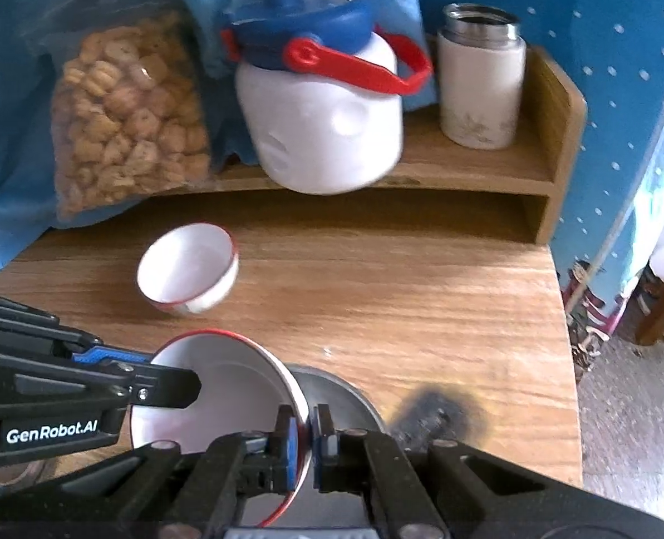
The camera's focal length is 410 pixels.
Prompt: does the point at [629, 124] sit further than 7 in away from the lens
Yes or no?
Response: yes

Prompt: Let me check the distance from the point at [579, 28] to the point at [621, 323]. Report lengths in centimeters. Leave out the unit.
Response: 112.5

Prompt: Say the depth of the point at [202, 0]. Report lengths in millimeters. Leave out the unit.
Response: 222

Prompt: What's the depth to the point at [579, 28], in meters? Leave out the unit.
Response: 0.259

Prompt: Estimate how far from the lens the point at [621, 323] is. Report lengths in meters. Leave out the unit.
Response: 1.059

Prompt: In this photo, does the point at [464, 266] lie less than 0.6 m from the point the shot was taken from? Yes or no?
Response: yes

